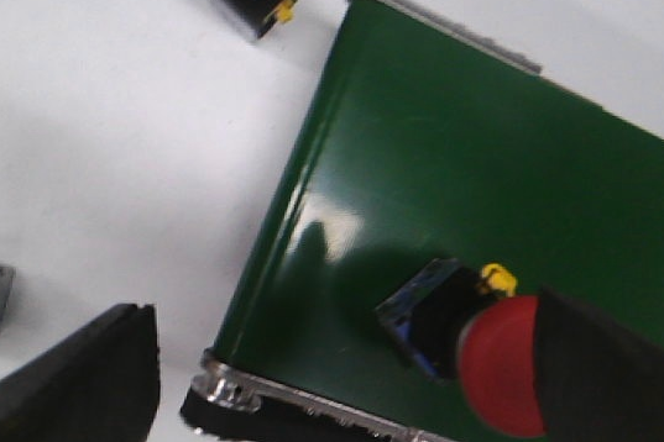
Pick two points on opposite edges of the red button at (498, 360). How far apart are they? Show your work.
Real size ≈ 3.3 cm
Edges: (496, 303), (502, 432)
Apparent size = √((502 - 496)² + (432 - 303)²) = 129 px
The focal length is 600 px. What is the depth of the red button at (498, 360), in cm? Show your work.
Depth = focal length · real size / apparent size = 600 · 3.3 / 129 = 15.3 cm
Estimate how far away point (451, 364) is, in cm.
19.6
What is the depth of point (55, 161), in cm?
26.9
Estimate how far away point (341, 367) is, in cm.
22.8
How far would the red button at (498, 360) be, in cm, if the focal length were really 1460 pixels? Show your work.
Depth = focal length · real size / apparent size = 1460 · 3.3 / 129 = 37.3 cm
